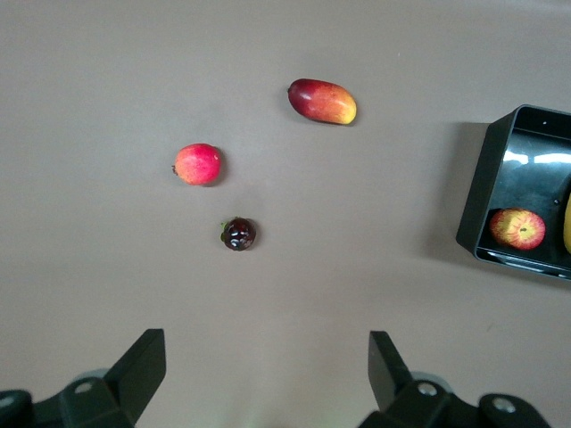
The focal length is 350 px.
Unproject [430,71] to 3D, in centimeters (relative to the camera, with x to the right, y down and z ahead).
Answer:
(25.1, -25.8, 60.6)

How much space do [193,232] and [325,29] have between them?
0.449 metres

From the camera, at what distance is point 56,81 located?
67.1 centimetres

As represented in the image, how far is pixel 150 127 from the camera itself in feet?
2.177

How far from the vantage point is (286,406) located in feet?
2.305

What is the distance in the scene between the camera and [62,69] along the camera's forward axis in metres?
0.667

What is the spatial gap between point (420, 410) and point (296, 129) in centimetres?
58.7

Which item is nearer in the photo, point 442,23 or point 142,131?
point 442,23

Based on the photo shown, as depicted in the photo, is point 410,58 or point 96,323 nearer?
point 410,58

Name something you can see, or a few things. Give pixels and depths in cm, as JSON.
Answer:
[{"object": "apple", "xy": [517, 229], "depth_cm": 55.9}]

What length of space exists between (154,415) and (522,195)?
0.852 metres

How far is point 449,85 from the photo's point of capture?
606 mm

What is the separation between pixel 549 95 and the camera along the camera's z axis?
593 millimetres

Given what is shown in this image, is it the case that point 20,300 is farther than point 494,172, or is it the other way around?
point 20,300

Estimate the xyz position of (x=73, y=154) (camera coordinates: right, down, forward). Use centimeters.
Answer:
(-42.9, -12.6, 68.4)

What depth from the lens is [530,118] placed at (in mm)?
537

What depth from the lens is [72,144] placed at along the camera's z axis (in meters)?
0.682

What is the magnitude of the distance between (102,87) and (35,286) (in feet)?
1.440
